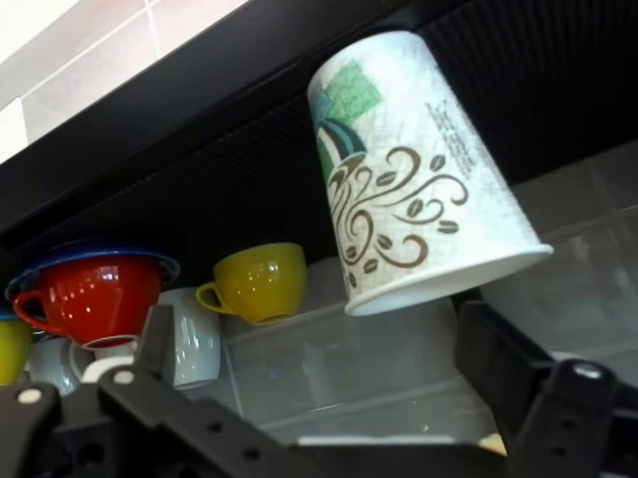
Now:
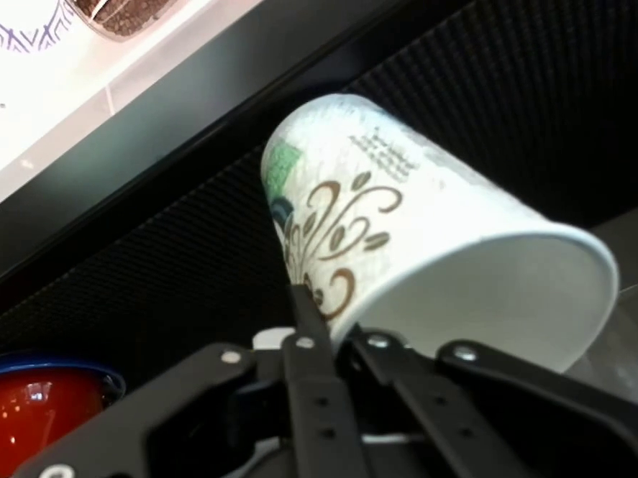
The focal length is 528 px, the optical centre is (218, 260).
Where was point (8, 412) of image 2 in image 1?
[85, 289]
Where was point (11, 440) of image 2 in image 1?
[87, 310]
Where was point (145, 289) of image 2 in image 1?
[205, 192]
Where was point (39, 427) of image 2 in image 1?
[110, 301]
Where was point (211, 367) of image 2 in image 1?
on the gripper
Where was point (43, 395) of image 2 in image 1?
[113, 276]
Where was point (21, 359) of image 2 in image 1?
[94, 246]
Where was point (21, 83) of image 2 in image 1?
out of view
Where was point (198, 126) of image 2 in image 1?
[277, 61]
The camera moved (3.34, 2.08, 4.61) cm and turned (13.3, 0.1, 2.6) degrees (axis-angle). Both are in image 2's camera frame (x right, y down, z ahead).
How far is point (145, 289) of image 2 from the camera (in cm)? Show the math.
Same point in image 1: (205, 192)
Lens distortion: small
With the camera's turn undone = (205, 192) rotated by (-13.3, -0.1, -2.6) degrees = (204, 316)
Disparity in x = 204 - 145 = 59 px
Pixels from centre = 204 - 218 = -14 px
Depth = (focal length * move right - pixels from centre * move ahead) / disparity = (528 * 3.34 - (-14) * 4.61) / 59 = (1763.52 - (-64.54)) / 59 = 1828.06 / 59 = 31.0 cm
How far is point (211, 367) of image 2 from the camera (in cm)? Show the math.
Same point in image 1: it moves with the camera, so can't triangulate
Depth by eye: about 11.6 cm
